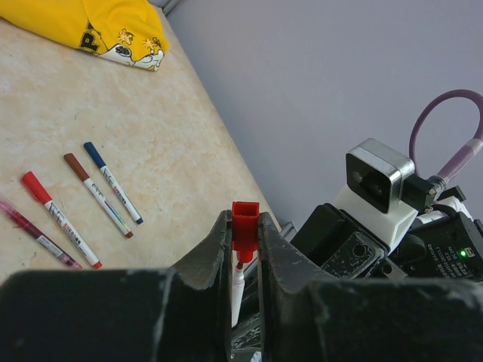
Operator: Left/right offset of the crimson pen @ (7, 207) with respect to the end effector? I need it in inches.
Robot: 10.1 in left.
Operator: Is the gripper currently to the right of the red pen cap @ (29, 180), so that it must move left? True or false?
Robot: True.
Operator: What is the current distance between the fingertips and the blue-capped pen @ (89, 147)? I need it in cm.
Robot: 36.3 cm.
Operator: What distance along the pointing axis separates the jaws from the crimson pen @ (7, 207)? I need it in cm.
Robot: 9.6 cm.
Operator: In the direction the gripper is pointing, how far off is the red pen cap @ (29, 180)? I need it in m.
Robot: 0.135 m.
